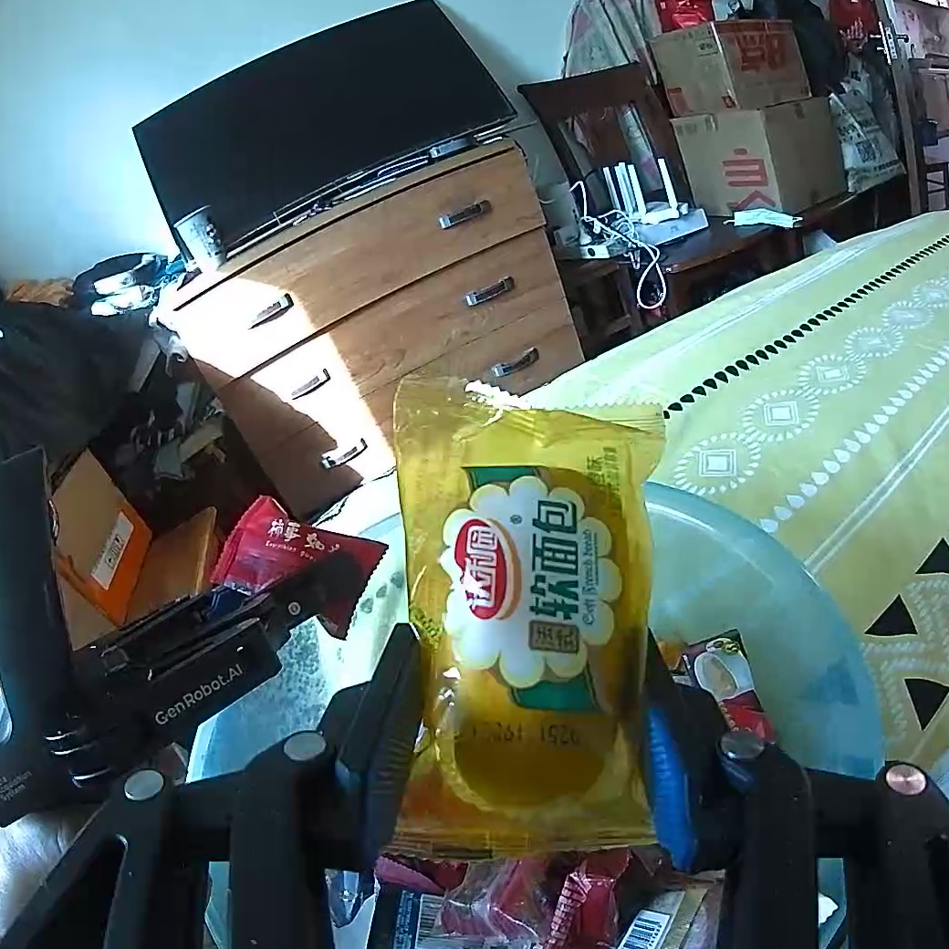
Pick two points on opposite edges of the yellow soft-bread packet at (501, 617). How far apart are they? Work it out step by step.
Physical span ≈ 4.7 cm
Edges: (410, 617), (646, 618)
Span in the image = √((646 − 410)² + (618 − 617)²) = 236 px
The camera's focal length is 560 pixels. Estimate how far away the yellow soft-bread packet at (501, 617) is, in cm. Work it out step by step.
Depth = focal length × physical span ÷ span in the image = 560 × 4.7 ÷ 236 = 11.2 cm
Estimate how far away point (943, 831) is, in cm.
5.3
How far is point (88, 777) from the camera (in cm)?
10.6
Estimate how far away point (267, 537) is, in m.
0.221
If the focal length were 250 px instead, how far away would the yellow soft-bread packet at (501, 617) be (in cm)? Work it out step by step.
Depth = focal length × physical span ÷ span in the image = 250 × 4.7 ÷ 236 = 5.0 cm
